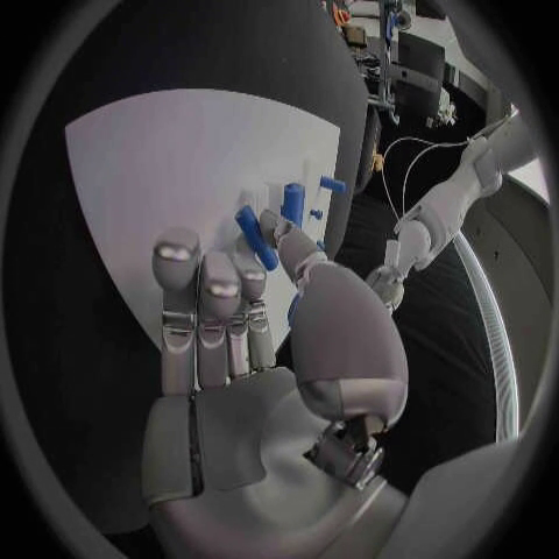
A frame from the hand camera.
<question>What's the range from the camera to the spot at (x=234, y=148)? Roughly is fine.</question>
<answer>roughly 0.11 metres</answer>
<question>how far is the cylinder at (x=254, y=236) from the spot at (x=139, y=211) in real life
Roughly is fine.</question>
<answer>roughly 0.09 metres</answer>
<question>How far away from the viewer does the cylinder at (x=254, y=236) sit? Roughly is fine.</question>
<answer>roughly 0.13 metres</answer>
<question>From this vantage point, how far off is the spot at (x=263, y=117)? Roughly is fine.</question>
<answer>roughly 0.11 metres</answer>
